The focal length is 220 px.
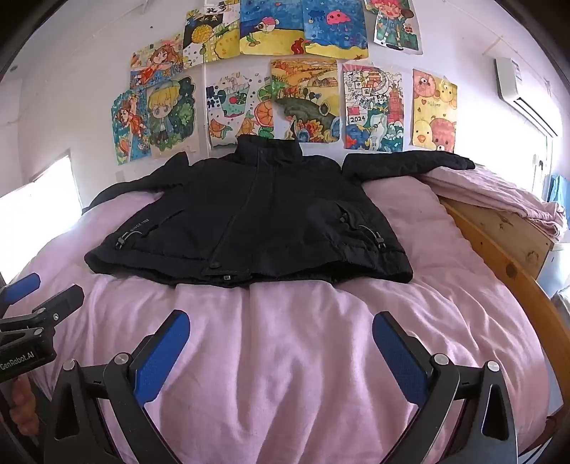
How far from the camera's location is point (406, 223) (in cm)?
40.1

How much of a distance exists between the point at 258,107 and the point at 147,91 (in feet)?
1.70

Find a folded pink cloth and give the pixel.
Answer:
[499, 192]

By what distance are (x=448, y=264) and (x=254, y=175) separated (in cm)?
48.1

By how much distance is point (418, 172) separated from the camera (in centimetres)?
52.0

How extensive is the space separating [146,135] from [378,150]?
1.01 meters

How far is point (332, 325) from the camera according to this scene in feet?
0.63

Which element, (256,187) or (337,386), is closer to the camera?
(337,386)

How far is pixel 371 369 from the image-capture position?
0.15 meters

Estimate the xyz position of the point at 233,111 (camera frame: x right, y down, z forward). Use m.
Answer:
(-0.191, -0.530, 0.719)

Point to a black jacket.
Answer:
(249,221)

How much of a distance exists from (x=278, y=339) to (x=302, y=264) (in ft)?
0.30

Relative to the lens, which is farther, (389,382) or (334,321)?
(334,321)

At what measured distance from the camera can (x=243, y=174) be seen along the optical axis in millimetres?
529

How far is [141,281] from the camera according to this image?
25.6 cm

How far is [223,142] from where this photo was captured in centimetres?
77.3

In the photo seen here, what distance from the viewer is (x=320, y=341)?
0.586ft

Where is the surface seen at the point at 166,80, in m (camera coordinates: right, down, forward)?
(-0.486, -0.705, 0.621)

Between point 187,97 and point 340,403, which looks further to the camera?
point 187,97
